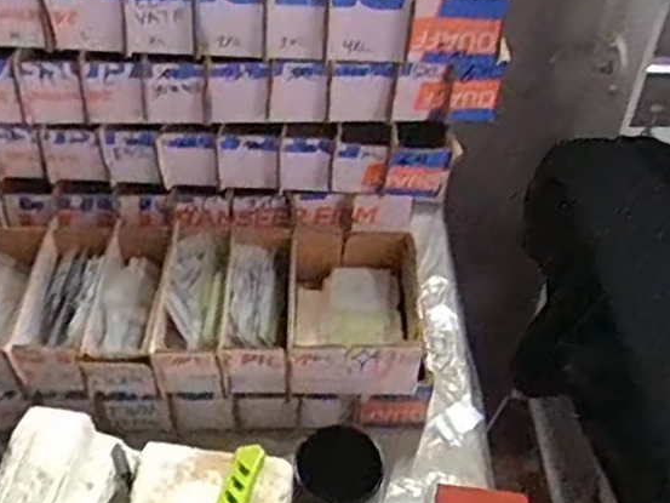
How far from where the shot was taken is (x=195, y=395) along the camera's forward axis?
783mm

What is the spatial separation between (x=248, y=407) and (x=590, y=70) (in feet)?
2.178

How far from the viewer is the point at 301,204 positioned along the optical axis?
88.4cm

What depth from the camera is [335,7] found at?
0.717 metres

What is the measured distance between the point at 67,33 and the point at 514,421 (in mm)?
1215

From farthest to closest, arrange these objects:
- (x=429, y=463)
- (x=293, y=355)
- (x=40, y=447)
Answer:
1. (x=429, y=463)
2. (x=293, y=355)
3. (x=40, y=447)

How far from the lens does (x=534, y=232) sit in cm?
112.0

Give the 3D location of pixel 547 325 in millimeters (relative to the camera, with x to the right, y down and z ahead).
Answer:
(327, 114, 1215)

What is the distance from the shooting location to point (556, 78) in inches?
44.87

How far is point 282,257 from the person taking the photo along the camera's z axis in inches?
31.83

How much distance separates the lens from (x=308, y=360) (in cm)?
73.5

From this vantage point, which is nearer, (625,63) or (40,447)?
(40,447)

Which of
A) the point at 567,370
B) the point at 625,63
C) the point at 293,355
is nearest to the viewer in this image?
the point at 293,355

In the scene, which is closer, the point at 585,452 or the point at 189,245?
the point at 189,245

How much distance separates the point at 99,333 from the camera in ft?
2.434

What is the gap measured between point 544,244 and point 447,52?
1.501 ft

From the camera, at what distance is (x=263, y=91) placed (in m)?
0.793

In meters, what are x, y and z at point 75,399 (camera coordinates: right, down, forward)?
(-0.257, 0.147, 0.779)

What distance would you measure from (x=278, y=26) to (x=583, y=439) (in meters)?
0.890

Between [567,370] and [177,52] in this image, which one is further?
[567,370]

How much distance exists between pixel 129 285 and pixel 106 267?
2.9 centimetres

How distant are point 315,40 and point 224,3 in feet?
0.298

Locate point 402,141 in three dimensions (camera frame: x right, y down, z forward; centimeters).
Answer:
(7.3, -11.9, 84.4)
